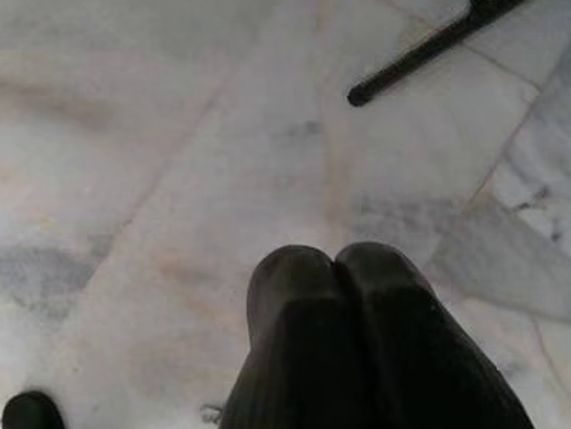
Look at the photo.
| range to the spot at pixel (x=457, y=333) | 70 mm |
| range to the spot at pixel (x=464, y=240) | 666 mm |
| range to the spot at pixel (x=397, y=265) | 83 mm |
